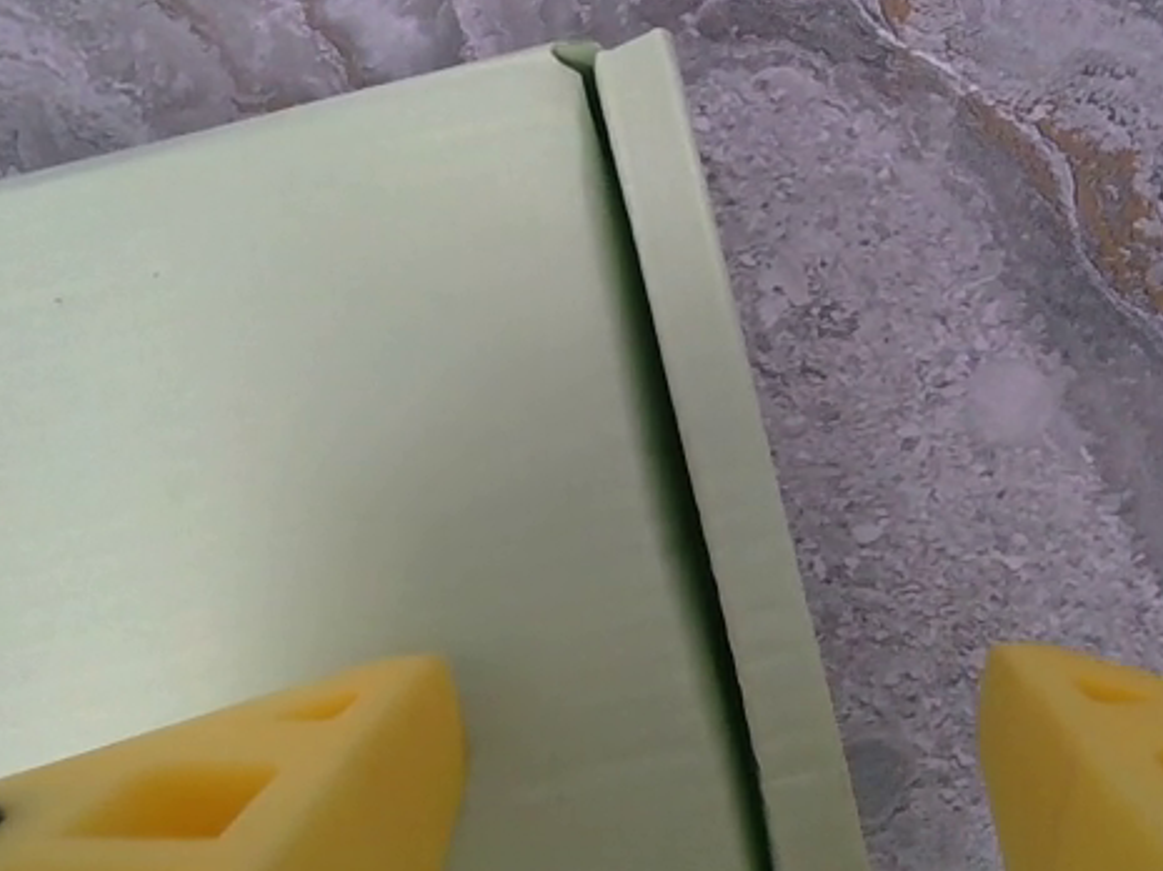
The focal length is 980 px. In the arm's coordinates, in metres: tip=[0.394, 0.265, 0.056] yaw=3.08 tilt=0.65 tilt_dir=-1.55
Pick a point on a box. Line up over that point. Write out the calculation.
Box: pixel (286, 399)
Going straight down, the gripper lands at: (714, 696)
Gap right in the picture ≈ -0.043 m
Gap up in the picture ≈ 0.029 m
Picture right, in the arm's axes = (cos(yaw), sin(yaw)) = (cos(3.08), sin(3.08)) = (-0.998, 0.062)
Picture up, in the arm's axes = (-sin(yaw), cos(yaw)) = (-0.062, -0.998)
Move = gap right × picture right + gap up × picture up = -0.043 × (-0.998, 0.062) + 0.029 × (-0.062, -0.998) = (0.041, -0.032) m
Target = tip + move = (0.394, 0.265) + (0.041, -0.032) = (0.435, 0.233) m
Distance to move = √(0.041² + (-0.032)²) = 0.052 m
Lined up before moving (within 0.02 m)? 0.052 ≥ 0.02, so no
